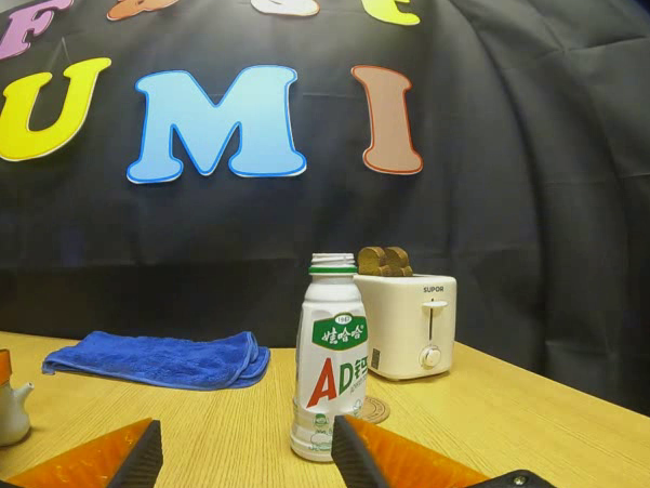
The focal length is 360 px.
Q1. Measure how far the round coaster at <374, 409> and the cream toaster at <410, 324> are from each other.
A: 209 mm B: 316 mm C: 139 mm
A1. C

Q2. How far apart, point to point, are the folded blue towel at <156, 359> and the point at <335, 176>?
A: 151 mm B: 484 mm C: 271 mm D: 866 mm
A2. B

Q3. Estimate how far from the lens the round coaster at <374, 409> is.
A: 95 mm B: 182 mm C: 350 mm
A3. C

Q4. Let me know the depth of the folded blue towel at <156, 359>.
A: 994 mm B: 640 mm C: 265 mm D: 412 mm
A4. D

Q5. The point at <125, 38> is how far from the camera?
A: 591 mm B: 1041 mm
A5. A

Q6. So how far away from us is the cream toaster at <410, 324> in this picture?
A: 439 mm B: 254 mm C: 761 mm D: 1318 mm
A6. A

